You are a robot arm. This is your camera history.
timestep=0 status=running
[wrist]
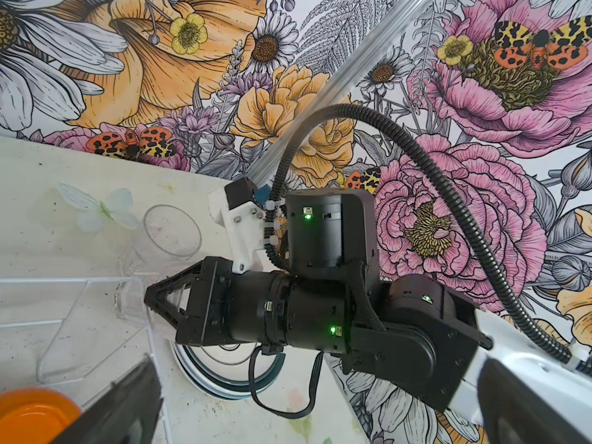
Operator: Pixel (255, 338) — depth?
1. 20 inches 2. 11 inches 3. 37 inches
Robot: 2
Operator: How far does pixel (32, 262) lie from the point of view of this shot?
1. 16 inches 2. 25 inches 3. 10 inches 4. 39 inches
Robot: 1
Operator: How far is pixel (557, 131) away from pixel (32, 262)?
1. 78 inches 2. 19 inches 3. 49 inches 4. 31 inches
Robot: 4
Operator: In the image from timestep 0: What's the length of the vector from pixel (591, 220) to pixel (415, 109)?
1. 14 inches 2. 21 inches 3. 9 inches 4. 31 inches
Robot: 1
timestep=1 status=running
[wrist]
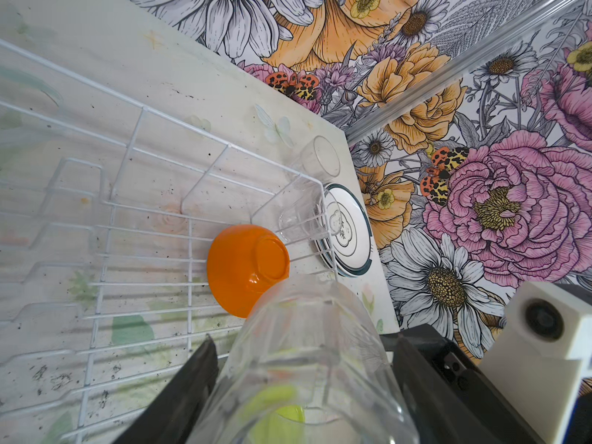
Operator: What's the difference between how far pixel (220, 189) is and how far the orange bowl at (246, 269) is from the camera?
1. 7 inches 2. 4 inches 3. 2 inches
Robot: 2
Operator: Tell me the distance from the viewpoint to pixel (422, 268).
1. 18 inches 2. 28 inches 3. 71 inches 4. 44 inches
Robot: 2
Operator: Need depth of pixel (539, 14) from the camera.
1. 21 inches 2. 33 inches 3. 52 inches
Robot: 1
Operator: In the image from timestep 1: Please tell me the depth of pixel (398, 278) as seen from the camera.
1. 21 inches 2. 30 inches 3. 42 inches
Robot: 2
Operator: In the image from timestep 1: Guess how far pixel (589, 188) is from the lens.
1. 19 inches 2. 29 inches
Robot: 1
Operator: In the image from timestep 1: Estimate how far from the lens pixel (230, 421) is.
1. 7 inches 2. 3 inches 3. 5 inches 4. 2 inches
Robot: 2
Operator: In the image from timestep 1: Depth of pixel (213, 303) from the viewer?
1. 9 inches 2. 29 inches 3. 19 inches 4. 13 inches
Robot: 4
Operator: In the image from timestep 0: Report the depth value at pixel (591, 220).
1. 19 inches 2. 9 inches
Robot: 1
